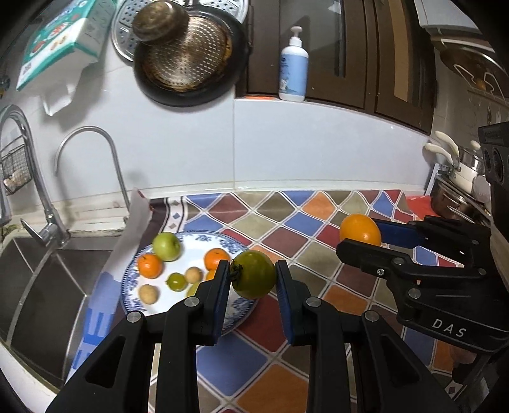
Prompt: How wide should I open the fingers to get around the dull green round fruit at (251, 270)? Tell me briefly.
Response: Around 0.026 meters across.

Prompt: I need the actual distance from the soap bottle at (292, 63) to the blue-and-white plate at (197, 243), not the on-screen one. Tell me briefly.
Response: Around 0.413 meters.

Prompt: how far the dull green round fruit at (251, 270) from the green tomato at (175, 281)
Tell me briefly.
Response: About 0.191 meters apart.

Prompt: Which has more distance from the camera: the soap bottle or the dull green round fruit at (251, 270)? Answer in a sentence.
Response: My answer is the soap bottle.

